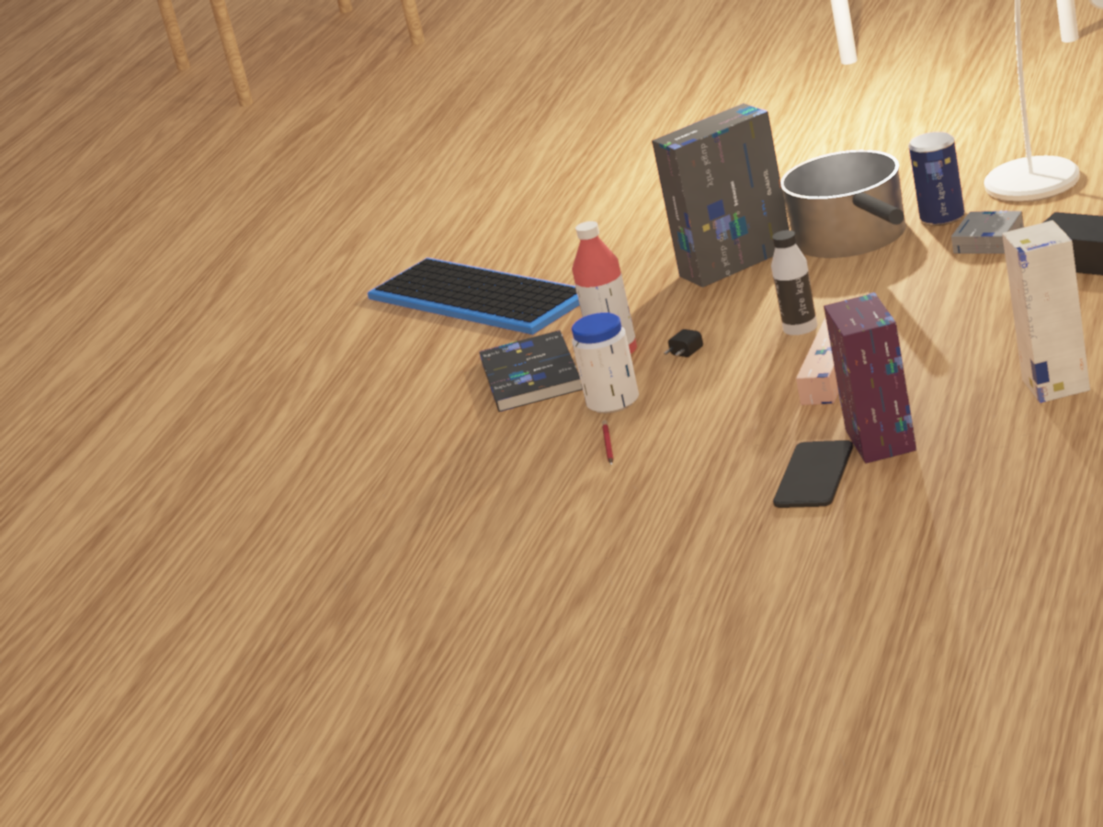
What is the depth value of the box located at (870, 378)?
Around 2.77 m.
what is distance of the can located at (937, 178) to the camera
Around 3.36 m.
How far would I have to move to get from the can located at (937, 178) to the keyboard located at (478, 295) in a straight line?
Around 0.69 m.
